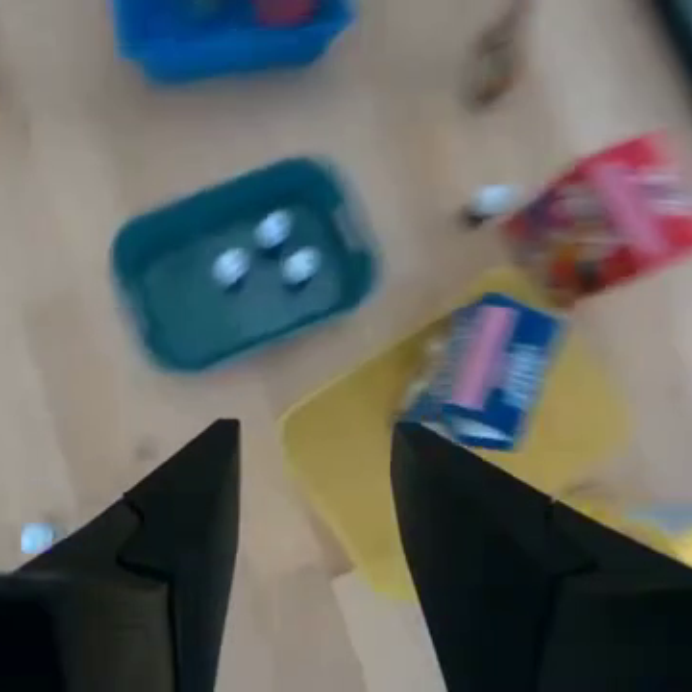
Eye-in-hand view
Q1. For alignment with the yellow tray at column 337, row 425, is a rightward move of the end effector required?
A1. Yes

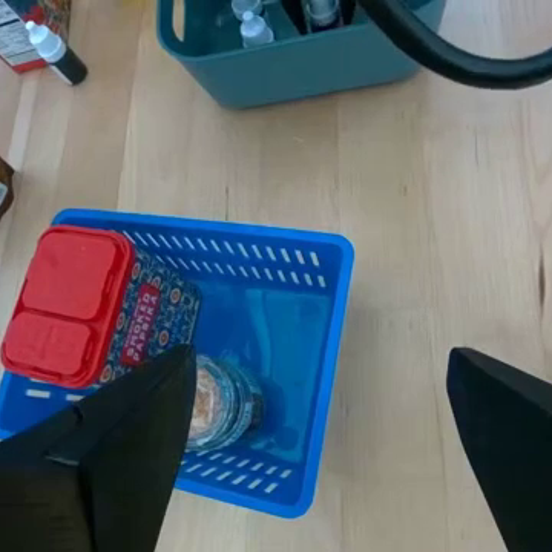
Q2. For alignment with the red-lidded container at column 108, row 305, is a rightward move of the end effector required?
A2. No

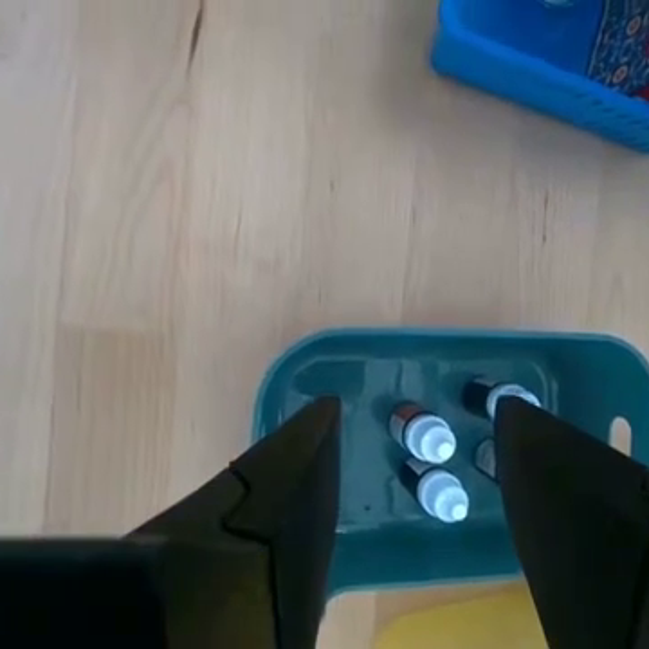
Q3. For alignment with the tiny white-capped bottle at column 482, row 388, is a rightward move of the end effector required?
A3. Yes

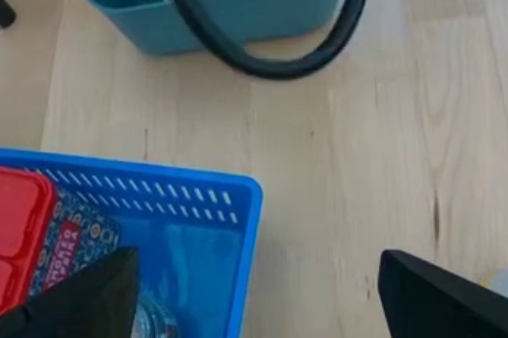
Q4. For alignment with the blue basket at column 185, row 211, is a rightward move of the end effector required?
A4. No

